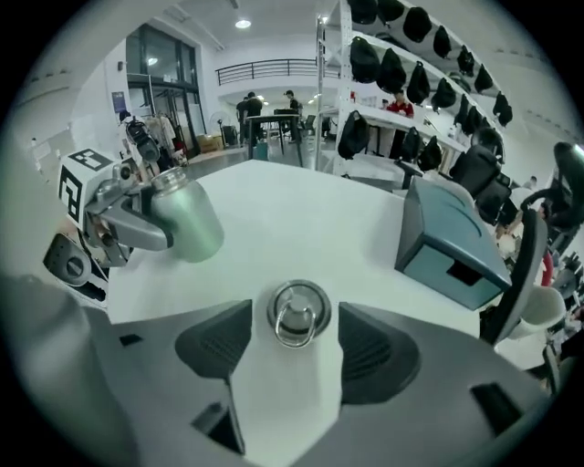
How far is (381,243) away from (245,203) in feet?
0.90

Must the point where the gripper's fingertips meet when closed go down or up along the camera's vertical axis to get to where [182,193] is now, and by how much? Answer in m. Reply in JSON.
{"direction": "up", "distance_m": 0.098}

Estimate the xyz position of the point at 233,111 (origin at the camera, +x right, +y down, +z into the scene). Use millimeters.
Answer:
(-2111, -4252, 3573)

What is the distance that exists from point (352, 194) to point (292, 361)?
0.33m

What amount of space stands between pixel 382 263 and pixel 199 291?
244 millimetres

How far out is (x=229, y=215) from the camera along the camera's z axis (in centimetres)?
25.4

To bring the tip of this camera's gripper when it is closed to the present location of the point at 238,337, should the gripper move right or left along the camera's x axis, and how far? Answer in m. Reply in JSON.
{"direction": "left", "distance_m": 0.029}

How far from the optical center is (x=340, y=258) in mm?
179

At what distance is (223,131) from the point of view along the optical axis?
12.677 feet

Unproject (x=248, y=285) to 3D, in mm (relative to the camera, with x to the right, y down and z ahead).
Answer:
(-54, 61, 152)

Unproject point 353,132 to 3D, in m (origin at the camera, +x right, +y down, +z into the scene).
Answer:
(0.304, -0.520, 0.575)

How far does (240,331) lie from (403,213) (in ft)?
1.11

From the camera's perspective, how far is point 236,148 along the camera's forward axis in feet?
11.85

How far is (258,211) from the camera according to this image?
26.2cm

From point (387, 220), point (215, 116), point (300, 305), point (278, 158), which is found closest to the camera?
point (300, 305)

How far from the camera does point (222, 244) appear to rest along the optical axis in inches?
7.75

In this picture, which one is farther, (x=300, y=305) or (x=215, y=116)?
(x=215, y=116)

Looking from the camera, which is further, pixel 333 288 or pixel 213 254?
pixel 213 254

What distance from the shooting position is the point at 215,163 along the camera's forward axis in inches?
97.46

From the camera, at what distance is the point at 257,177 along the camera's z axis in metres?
0.40

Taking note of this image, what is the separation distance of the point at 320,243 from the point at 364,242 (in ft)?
0.23

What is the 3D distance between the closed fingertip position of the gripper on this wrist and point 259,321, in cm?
4.9

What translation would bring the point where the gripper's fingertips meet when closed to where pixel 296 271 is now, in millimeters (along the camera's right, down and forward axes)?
(9, -7, 60)

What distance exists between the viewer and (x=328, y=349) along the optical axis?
0.339 feet

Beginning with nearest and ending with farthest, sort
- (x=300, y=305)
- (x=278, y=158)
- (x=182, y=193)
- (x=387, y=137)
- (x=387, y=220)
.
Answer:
(x=300, y=305), (x=182, y=193), (x=387, y=220), (x=387, y=137), (x=278, y=158)

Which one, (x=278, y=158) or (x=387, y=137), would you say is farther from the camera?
(x=278, y=158)

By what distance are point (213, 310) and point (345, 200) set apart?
0.986 ft
